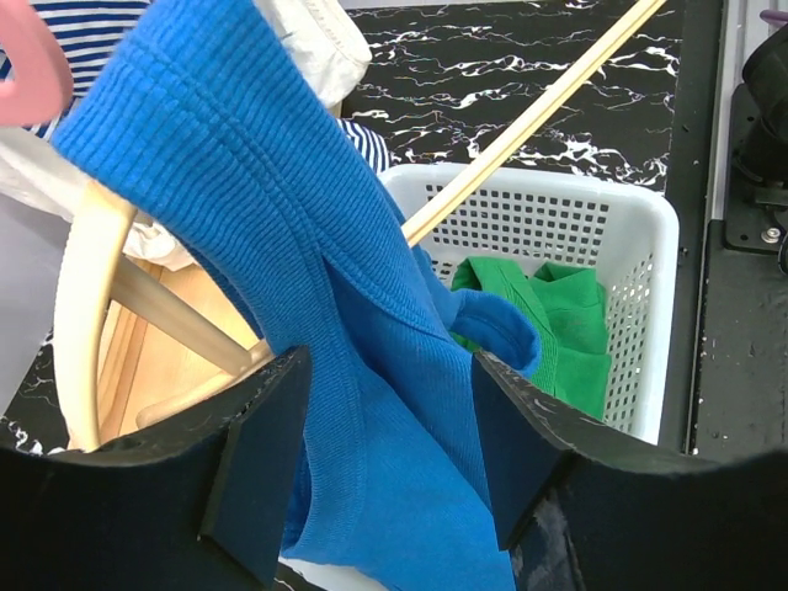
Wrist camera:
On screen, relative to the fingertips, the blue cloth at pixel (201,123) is higher.
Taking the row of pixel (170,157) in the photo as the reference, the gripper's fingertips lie below it.
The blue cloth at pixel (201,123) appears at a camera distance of 8.6 centimetres.
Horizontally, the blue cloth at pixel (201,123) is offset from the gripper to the left.
